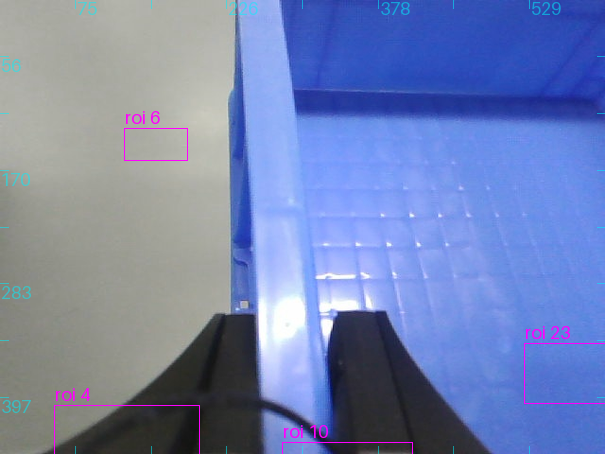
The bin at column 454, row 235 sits thirty-two centimetres from the camera.
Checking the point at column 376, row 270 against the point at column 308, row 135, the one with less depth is the point at column 376, row 270.
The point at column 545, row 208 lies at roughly thirty-four centimetres from the camera.
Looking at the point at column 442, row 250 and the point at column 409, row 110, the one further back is the point at column 409, row 110.
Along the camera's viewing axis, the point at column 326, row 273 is thirty-two centimetres out.
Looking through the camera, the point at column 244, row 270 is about thirty-six centimetres away.
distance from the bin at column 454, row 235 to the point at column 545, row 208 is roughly eight centimetres
